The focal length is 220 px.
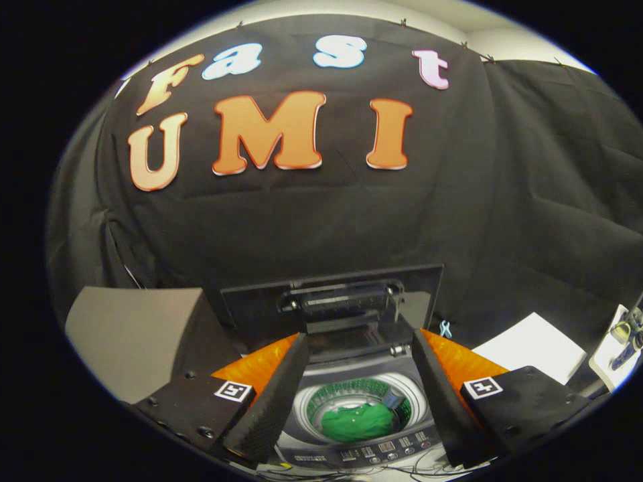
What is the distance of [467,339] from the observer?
96.9 cm

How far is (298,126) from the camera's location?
63.8cm

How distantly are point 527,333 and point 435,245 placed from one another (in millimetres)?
594

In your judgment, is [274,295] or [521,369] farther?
[274,295]

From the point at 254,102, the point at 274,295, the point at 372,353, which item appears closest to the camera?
the point at 274,295

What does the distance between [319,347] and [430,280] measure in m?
0.23

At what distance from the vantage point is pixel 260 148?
0.65 metres

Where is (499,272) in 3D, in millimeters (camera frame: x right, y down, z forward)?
(866, 174, 806)

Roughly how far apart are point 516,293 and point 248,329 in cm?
118.5

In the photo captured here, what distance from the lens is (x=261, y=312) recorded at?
0.999 ft

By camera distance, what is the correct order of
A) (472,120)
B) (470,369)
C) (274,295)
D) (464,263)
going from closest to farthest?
(470,369) → (274,295) → (472,120) → (464,263)

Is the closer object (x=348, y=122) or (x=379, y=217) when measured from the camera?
(x=348, y=122)

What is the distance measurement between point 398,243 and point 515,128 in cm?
91.6

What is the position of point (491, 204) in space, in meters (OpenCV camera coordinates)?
(0.790, -0.214, 0.795)

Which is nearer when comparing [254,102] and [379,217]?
[254,102]

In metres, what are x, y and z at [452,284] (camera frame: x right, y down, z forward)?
(0.651, 0.253, 0.941)

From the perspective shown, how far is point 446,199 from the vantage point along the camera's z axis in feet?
2.61

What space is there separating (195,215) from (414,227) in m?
0.86

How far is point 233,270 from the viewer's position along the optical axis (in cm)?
84.0

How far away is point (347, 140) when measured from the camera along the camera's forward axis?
0.68 meters

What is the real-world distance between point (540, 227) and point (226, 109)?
140.2 centimetres

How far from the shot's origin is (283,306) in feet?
1.00

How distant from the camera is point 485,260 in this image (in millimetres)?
853
